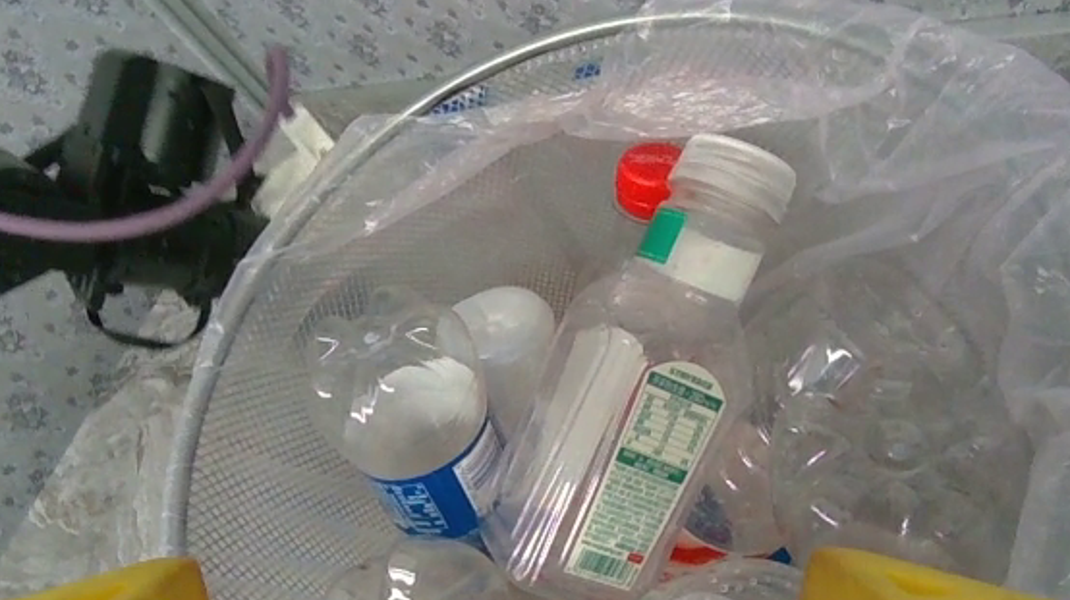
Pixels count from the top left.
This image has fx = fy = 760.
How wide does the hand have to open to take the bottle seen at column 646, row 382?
0.067 m
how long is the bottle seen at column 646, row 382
0.161 m
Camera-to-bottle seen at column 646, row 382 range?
0.238 m
